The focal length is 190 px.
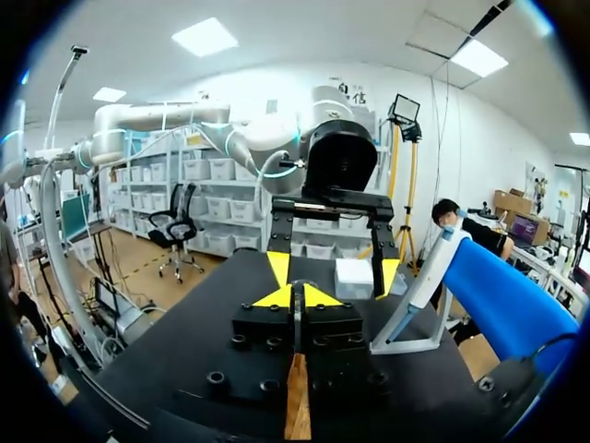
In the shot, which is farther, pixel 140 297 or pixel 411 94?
pixel 411 94

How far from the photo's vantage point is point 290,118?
12.71 inches

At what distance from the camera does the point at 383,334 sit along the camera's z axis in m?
0.289

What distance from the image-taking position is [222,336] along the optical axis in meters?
0.329

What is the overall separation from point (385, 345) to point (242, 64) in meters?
3.092

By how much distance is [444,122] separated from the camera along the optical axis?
6.009 feet

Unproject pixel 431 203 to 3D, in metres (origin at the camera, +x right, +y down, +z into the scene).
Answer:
(1.708, -0.155, 2.078)

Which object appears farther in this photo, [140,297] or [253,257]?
[140,297]

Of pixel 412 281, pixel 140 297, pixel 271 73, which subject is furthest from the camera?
pixel 271 73

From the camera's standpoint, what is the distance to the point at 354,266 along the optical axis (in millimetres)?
549

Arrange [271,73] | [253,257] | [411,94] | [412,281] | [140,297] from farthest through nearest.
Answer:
[271,73]
[411,94]
[140,297]
[253,257]
[412,281]

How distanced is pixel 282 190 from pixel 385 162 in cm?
178.1

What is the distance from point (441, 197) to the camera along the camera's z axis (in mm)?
2059

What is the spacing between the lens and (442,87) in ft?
5.595

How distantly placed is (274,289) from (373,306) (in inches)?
11.11

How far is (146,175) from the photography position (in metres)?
2.195

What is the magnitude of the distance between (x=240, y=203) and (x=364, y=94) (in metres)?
1.965

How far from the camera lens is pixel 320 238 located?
2.174m

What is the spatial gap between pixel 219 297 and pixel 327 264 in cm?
40.2

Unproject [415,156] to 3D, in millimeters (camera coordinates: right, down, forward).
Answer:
(1172, -595, 1645)

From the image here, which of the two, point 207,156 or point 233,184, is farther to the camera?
point 207,156

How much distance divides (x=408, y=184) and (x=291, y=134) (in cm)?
222.1

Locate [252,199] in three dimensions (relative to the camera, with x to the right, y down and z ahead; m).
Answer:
(-0.486, -0.164, 1.981)
